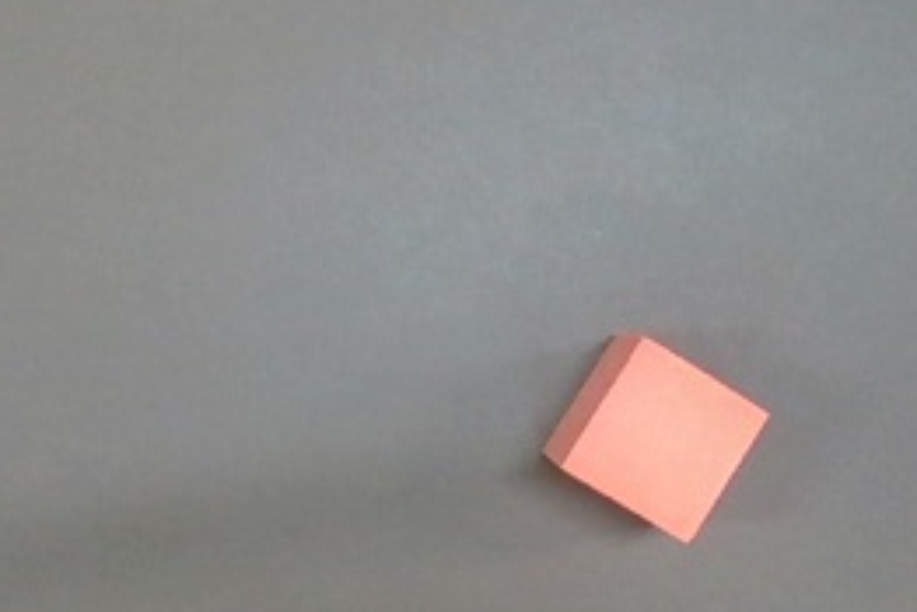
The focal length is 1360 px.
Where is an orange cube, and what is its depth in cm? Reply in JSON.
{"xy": [652, 431], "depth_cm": 53.2}
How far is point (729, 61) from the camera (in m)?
0.581
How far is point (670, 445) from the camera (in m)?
0.533
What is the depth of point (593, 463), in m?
0.535
